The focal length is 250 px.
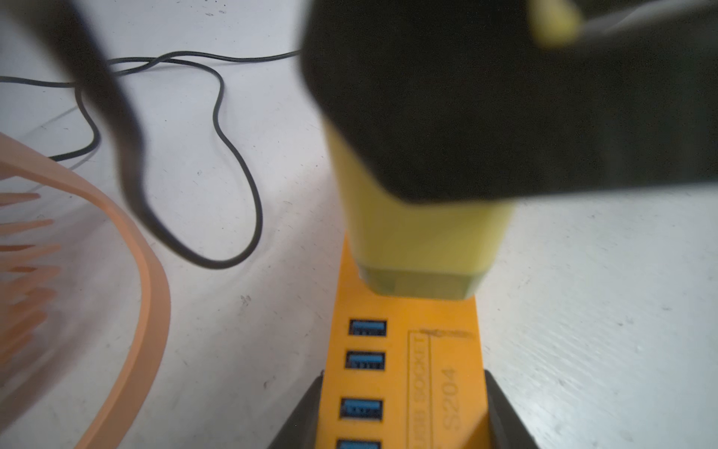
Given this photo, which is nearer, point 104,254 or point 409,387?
point 409,387

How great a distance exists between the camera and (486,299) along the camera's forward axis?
122mm

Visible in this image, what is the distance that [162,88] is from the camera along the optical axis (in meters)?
0.202

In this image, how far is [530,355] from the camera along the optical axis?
4.36 inches

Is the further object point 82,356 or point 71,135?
point 71,135

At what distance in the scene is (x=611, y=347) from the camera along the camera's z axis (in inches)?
4.42

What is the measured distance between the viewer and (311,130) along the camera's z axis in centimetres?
17.8

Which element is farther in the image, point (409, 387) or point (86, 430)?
point (86, 430)

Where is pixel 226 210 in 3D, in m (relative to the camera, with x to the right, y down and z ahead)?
(-0.082, -0.010, 0.147)

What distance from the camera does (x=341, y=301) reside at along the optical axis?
0.281 ft

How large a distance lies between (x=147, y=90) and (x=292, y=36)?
0.432 ft

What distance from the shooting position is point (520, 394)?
0.341 ft

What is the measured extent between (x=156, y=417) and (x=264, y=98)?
0.627 feet

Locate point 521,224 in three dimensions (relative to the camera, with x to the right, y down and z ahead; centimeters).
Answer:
(8.7, -0.3, 14.1)

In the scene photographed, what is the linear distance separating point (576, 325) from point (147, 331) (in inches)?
7.50

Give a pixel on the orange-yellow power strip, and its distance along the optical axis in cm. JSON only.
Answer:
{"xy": [404, 349], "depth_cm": 7.7}

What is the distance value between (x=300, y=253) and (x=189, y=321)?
0.058 metres

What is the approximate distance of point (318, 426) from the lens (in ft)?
0.230
